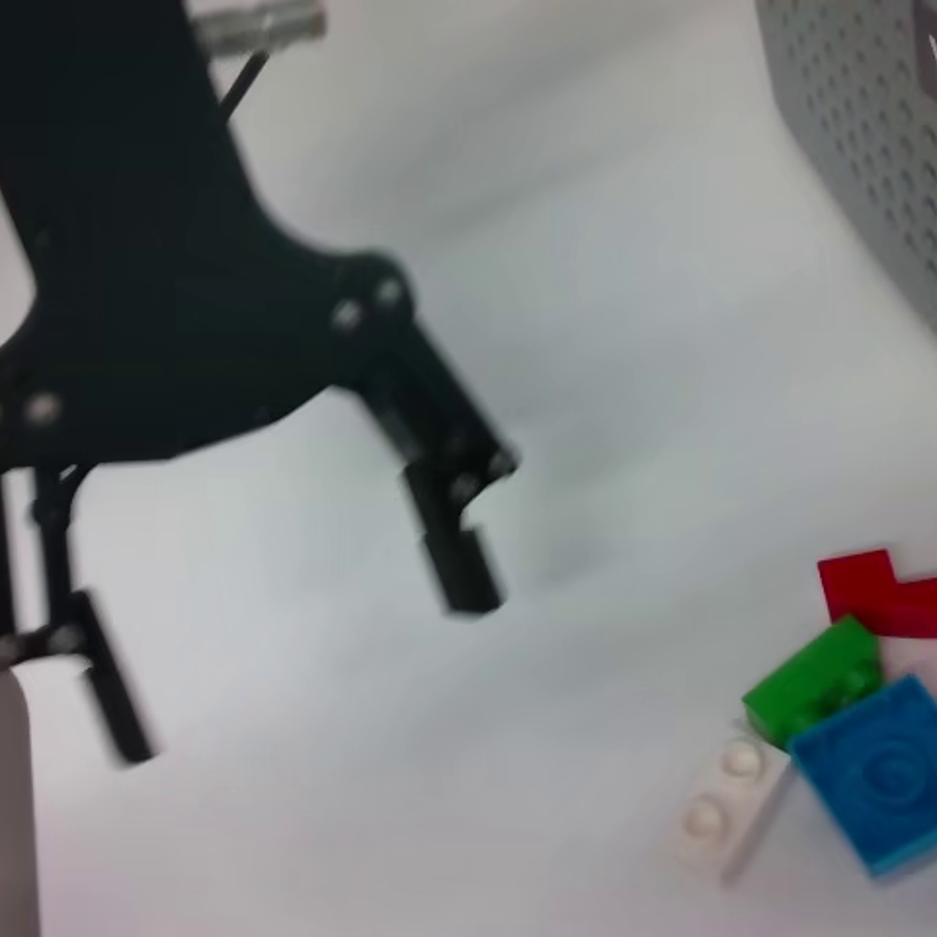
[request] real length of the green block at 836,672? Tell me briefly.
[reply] Probably 1.3 in.
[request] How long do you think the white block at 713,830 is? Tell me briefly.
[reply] Estimated 1.3 in.
